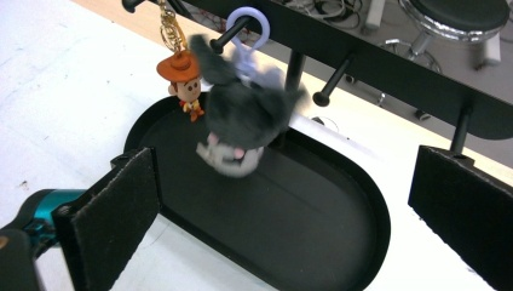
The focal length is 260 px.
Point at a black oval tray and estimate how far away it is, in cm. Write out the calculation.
Position in the image: (294, 220)
Edges: (140, 117), (380, 265)
Size in pixels = sqrt((380 - 140)**2 + (265 - 117)**2) = 282 px
True size ~ 29.7 cm
Distance from the camera = focal length * true size / size in pixels = 260 * 29.7 / 282 = 27.4 cm
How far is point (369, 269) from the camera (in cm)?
25.4
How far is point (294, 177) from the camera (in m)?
0.31
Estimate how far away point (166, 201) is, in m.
0.29
